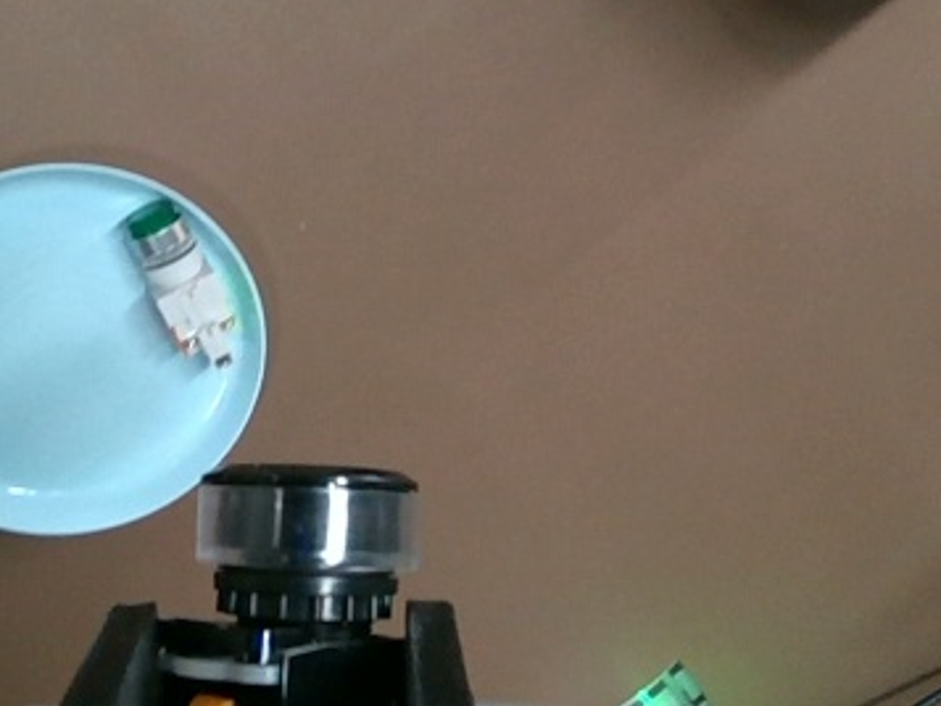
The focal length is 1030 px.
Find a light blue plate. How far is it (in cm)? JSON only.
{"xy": [25, 383], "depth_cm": 48.2}
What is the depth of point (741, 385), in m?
0.604
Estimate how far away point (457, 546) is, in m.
0.585
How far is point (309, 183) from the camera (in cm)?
49.2
